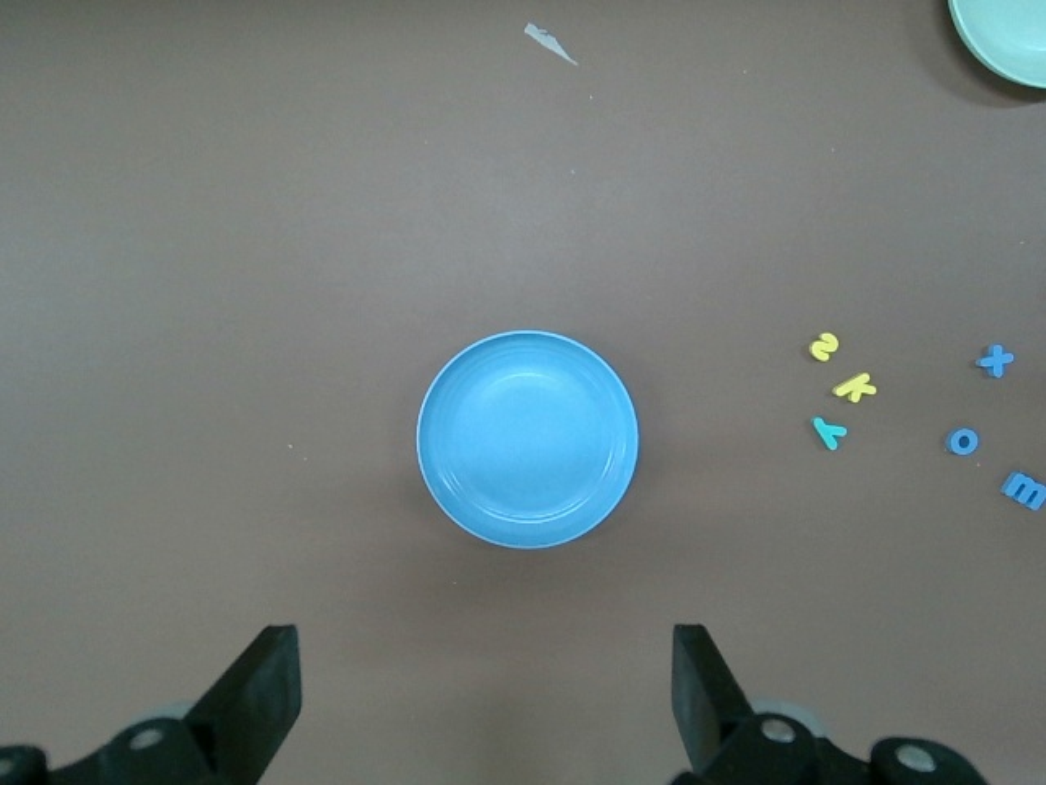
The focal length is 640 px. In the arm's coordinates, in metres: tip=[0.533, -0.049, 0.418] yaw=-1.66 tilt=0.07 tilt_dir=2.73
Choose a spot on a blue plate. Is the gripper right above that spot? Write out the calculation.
Blue plate: at (527, 439)
Where the gripper would land: (526, 398)
Gap right in the image ≈ 0.000 m
Gap up in the image ≈ -0.037 m
Image right, in the arm's axes = (cos(yaw), sin(yaw)) = (cos(-1.66), sin(-1.66)) = (-0.089, -0.996)
Image up, in the arm's axes = (-sin(yaw), cos(yaw)) = (0.996, -0.089)
Move = gap right · image right + gap up · image up = 0.000 · (-0.089, -0.996) + (-0.037) · (0.996, -0.089) = (-0.037, 0.003) m
Target = tip + move = (0.533, -0.049) + (-0.037, 0.003) = (0.496, -0.046) m
Length of the move = √((-0.037)² + 0.003²) = 0.037 m
Lined up (within 0.02 m)? 0.037 ≥ 0.02, so no
